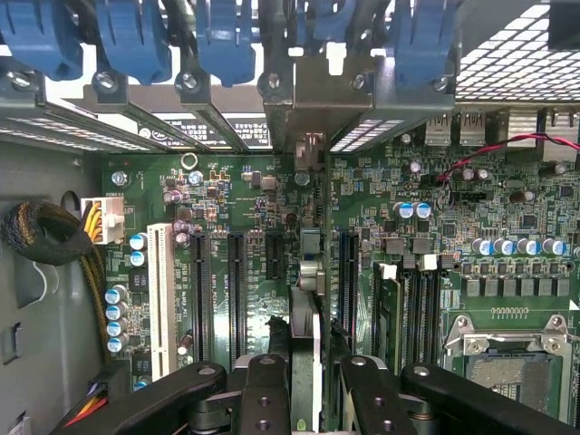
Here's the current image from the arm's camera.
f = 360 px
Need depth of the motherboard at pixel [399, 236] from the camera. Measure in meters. 0.200 meters.
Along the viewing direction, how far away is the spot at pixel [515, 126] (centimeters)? Roughly 16.9 centimeters.
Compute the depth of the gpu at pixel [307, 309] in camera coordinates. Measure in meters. Looks like 0.140 meters.
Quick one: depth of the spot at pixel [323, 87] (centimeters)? Maybe 8.8 centimeters.
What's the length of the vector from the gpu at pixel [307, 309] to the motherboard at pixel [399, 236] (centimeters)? Estimated: 8.5 centimeters.
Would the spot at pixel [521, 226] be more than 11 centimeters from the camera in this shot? yes
